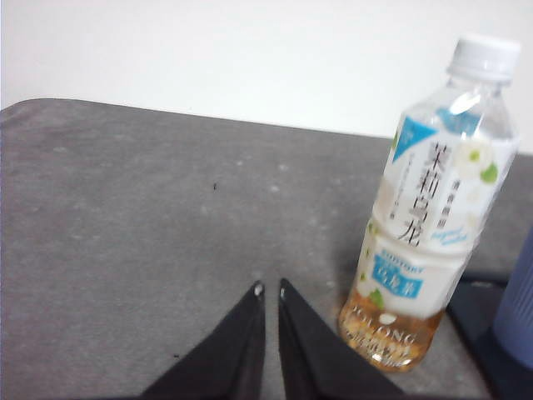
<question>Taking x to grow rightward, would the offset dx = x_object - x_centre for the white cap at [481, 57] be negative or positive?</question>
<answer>positive</answer>
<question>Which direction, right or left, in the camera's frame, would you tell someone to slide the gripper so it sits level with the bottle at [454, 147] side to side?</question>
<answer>right</answer>
